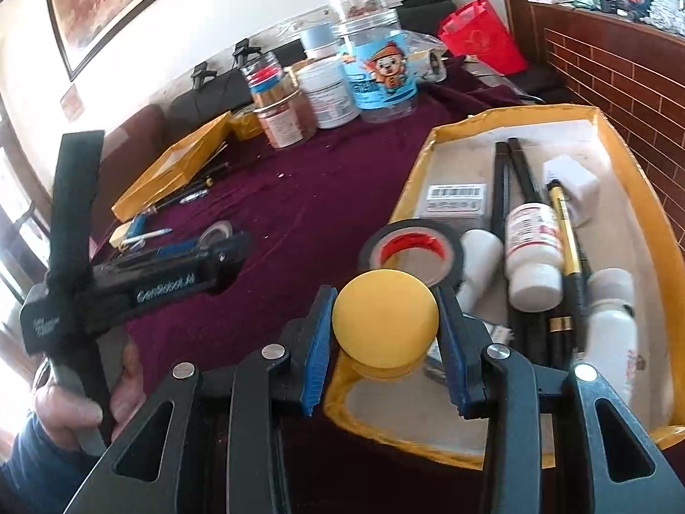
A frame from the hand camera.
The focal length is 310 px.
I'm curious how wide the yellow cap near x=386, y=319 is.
0.038 metres
